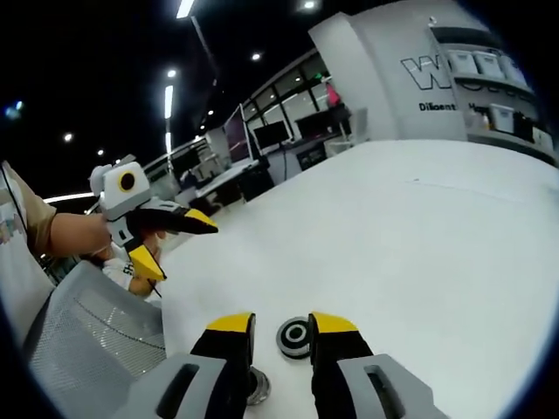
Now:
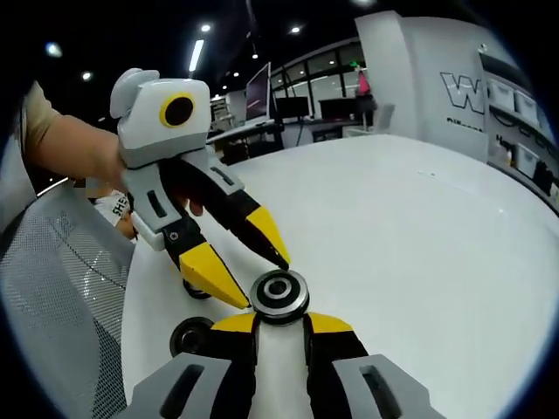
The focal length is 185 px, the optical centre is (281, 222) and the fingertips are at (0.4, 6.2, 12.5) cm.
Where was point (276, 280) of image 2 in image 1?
[295, 327]
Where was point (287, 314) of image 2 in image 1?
[304, 352]
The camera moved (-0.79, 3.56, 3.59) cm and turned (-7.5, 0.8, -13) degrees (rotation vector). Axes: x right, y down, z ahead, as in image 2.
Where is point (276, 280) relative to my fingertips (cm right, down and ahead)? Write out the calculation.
Match in image 1: (295, 327)
Lens distortion: too large to triangulate
Depth by eye ≈ 13.2 cm
Right of the camera ≈ -0.4 cm
Down from the camera ≈ 4.3 cm
Offset = (right, down, depth) - fingertips = (-0.4, 4.3, 13.2) - (0.4, 6.2, 12.5) = (-0.8, -1.9, 0.7) cm
Would closing now pinch that exact spot? no
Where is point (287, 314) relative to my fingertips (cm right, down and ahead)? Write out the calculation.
Match in image 1: (304, 352)
Lens distortion: too large to triangulate
Depth by eye ≈ 11.1 cm
Right of the camera ≈ 0.4 cm
Down from the camera ≈ 6.0 cm
Offset = (right, down, depth) - fingertips = (0.4, 6.0, 11.1) - (0.4, 6.2, 12.5) = (0.0, -0.2, -1.4) cm
Would closing now pinch that exact spot? yes
